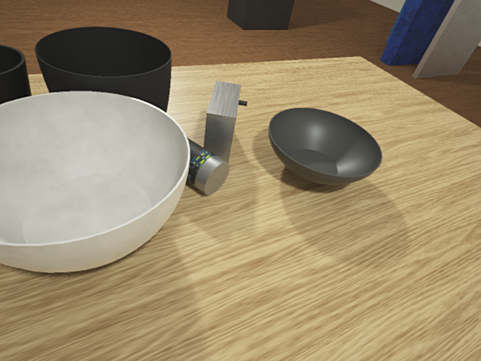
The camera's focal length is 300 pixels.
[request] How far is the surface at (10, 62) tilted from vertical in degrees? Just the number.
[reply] 8
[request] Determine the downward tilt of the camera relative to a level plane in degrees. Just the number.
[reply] 43
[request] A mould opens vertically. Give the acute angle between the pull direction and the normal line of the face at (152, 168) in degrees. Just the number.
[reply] 56
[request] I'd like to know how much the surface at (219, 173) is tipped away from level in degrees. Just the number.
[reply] 90
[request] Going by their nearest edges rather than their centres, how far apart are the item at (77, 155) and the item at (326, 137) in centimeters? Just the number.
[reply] 12.0
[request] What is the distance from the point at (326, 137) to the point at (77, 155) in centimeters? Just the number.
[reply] 33.5
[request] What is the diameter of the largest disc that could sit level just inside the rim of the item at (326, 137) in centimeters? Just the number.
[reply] 14.7
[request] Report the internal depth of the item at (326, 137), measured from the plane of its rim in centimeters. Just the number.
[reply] 4.6
